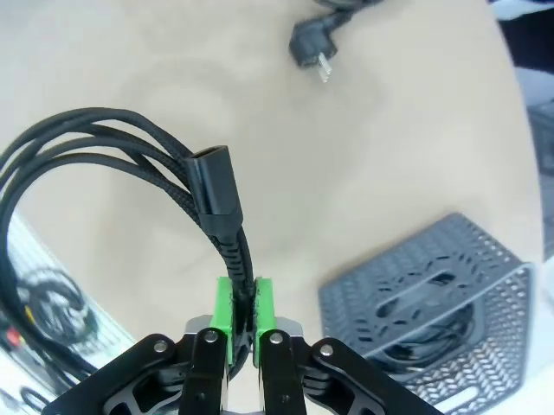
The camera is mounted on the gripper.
How far does point (79,64) lie from the point of view of this shot?
a. 12.9 cm
b. 24.1 cm
c. 44.9 cm
Answer: b
Is the camera closer to point (37,299) than to point (273,336)?
a. Yes
b. No
Answer: b
Tell me which of point (241,82) and point (497,327) is more distant from the lens.
a. point (497,327)
b. point (241,82)
Answer: a
